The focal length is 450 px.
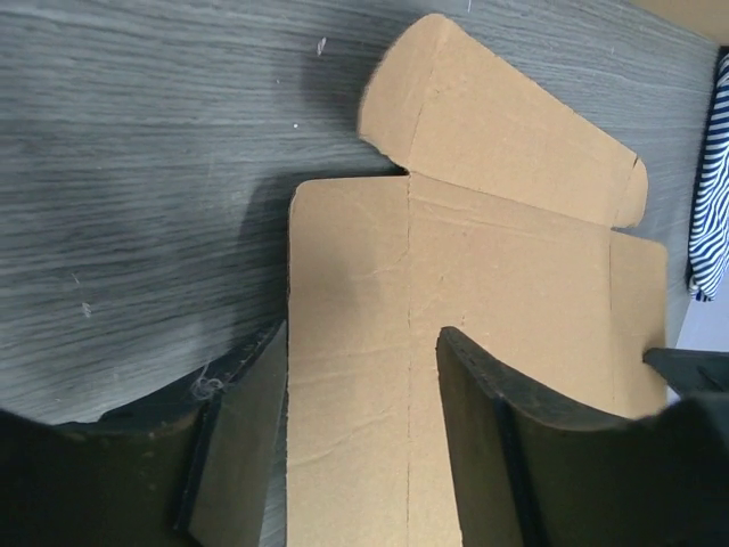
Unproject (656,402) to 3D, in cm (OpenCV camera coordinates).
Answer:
(25.5, 11.1, 38.6)

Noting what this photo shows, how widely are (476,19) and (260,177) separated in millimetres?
124

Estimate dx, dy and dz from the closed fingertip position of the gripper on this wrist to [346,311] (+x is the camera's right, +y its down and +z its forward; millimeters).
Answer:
(-5, -3, 28)

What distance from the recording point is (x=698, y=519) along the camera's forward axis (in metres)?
0.037

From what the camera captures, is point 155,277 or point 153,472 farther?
point 155,277

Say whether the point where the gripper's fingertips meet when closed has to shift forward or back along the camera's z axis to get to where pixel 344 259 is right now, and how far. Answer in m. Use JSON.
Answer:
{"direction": "forward", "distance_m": 0.023}

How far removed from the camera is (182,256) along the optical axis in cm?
14.2

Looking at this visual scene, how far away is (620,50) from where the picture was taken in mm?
285

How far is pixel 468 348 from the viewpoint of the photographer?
117mm

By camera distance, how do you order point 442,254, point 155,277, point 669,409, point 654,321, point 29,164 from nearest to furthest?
point 669,409 < point 29,164 < point 155,277 < point 442,254 < point 654,321

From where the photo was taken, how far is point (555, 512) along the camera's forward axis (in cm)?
6.2

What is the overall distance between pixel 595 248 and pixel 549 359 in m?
0.090

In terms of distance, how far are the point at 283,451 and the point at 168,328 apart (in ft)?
0.254

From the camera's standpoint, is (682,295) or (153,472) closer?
(153,472)

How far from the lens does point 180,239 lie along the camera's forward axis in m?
0.140

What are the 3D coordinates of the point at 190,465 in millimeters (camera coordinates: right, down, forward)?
(-27, 30, 69)

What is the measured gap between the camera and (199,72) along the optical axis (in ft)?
0.423

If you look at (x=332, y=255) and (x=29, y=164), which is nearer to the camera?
(x=29, y=164)

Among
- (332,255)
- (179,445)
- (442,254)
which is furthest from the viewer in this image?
(442,254)

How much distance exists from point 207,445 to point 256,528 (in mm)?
48

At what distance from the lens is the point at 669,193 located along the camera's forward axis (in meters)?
0.432

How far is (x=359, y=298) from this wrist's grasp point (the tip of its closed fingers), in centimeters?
3.2

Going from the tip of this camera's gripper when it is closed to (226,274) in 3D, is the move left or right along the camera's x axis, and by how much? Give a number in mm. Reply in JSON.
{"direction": "left", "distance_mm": 46}

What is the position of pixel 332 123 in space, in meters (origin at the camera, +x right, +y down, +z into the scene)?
(-0.012, -0.056, 0.163)

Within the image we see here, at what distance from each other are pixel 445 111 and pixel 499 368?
0.122m

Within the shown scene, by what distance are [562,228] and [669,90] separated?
0.185 m

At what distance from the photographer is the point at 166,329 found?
0.480 ft
